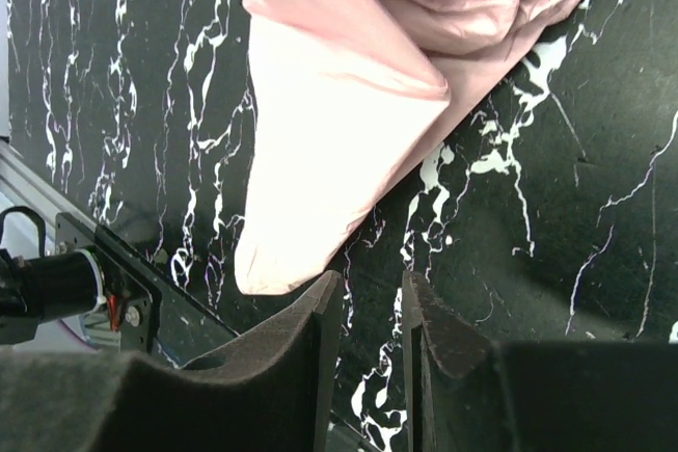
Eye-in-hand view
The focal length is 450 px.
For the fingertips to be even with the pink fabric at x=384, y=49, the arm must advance 8.2 centimetres.
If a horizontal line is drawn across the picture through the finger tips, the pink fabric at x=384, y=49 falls above it.
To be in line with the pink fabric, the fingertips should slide 0.6 centimetres to the right.
